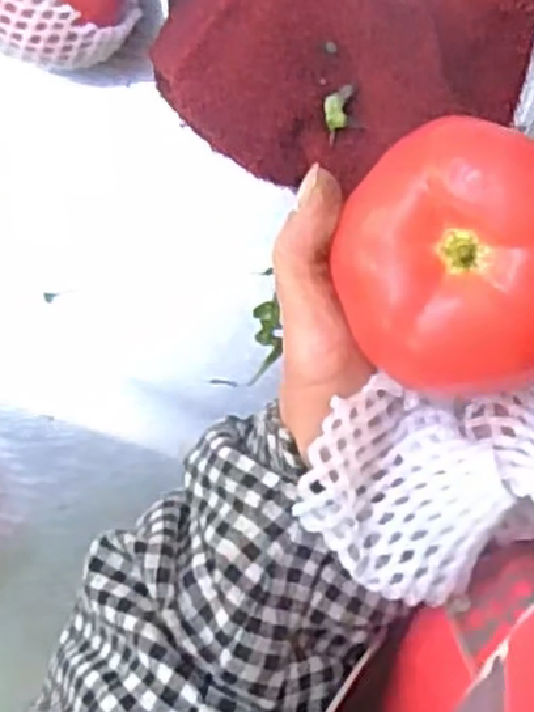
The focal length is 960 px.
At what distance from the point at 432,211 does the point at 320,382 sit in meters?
0.063

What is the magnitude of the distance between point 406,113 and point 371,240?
0.152 m

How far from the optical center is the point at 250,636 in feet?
0.961

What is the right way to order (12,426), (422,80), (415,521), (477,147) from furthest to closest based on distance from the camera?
(12,426) > (422,80) > (415,521) > (477,147)

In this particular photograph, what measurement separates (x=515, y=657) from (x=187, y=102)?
0.934 ft

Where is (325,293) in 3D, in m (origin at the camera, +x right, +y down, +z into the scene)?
(0.017, -0.019, 0.283)

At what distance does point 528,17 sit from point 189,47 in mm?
157

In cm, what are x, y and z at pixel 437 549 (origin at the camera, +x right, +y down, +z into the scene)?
(5.1, 5.7, 29.0)

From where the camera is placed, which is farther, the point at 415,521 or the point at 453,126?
the point at 415,521

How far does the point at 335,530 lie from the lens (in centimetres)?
28.5

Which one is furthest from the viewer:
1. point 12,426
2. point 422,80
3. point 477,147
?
point 12,426

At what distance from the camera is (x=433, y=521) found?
0.946 ft

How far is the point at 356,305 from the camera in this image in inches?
10.76

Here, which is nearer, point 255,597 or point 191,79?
point 255,597

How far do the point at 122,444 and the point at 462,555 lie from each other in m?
0.241

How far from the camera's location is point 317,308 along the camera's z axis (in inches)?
11.22

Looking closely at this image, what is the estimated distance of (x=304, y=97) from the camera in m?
0.409

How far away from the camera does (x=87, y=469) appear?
497mm

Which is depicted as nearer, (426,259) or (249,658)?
(426,259)

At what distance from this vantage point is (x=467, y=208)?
0.257m

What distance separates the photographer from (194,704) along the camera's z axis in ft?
0.970

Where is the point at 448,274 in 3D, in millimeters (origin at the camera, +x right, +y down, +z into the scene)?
(49, -22, 257)

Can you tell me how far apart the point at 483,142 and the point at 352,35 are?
0.159 m
